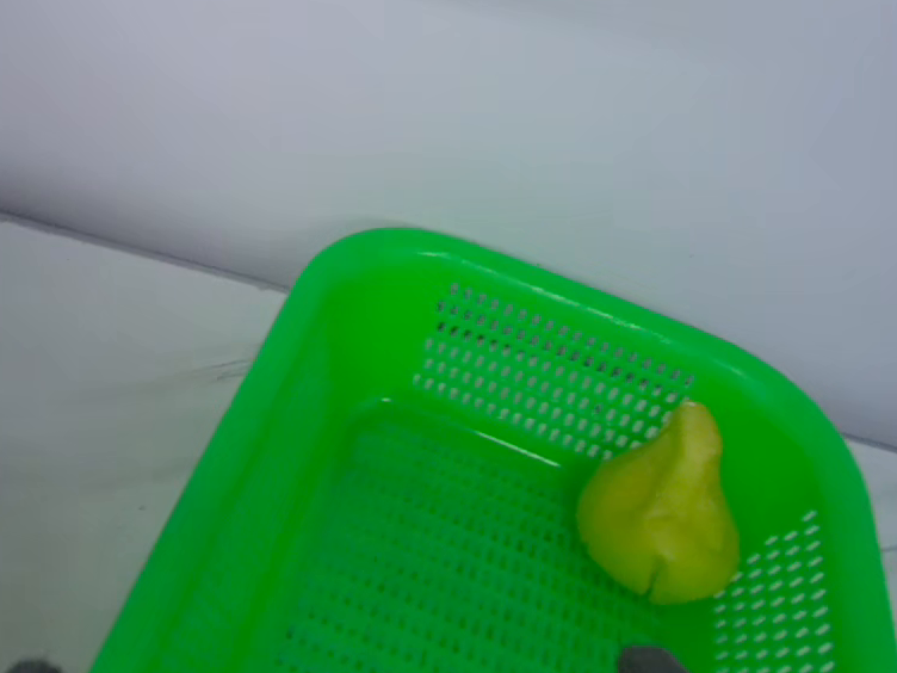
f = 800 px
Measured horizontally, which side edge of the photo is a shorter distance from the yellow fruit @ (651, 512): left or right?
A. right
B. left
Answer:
A. right
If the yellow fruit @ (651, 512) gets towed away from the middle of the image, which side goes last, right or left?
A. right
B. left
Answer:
B. left
